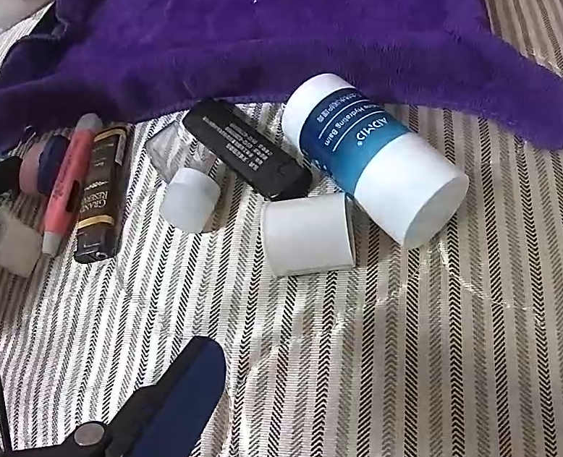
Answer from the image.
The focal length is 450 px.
> Who's farther from the camera here, the spot at pixel (454, 372) or the black stick at (247, 150)?
The black stick at (247, 150).
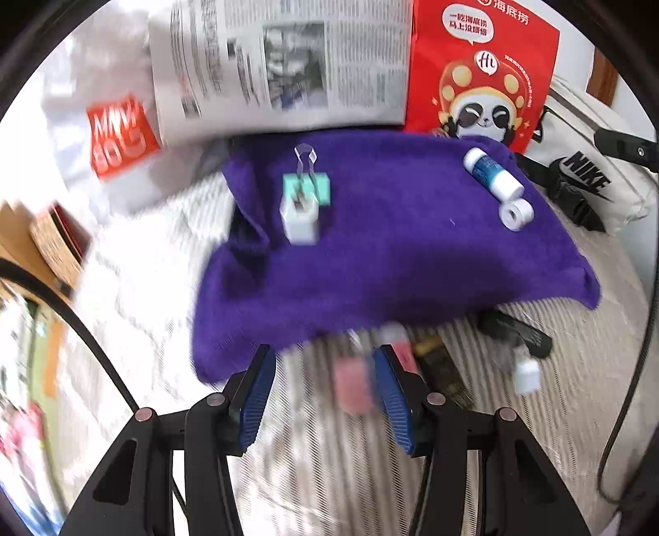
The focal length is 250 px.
> Who's farther from the camera here, the purple towel at (391, 256) or the spot at pixel (469, 198)?
The spot at pixel (469, 198).
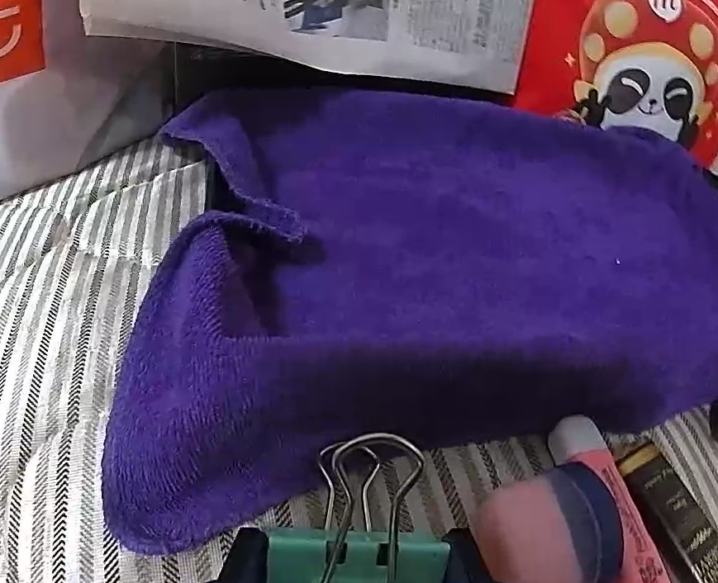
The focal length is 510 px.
> Who's farther from the camera here, the purple towel at (445, 286) or the pink tube at (635, 551)?
The purple towel.
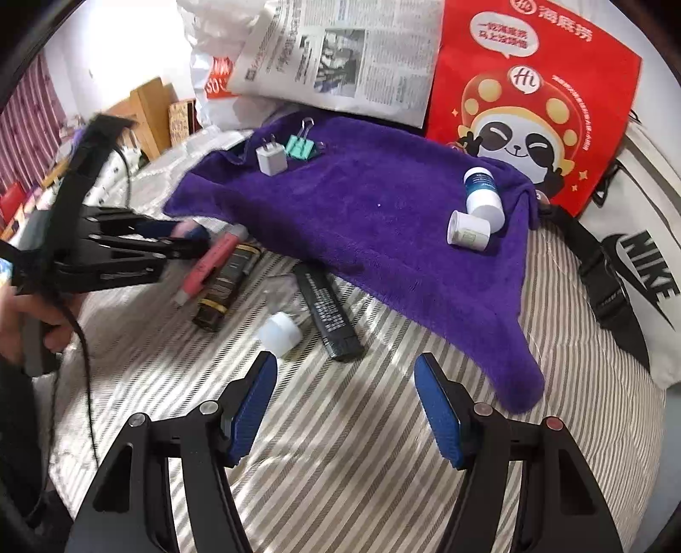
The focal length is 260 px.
> Who's farther from the camera here, the spot at pixel (301, 192) or the white cap at (280, 331)?
The spot at pixel (301, 192).
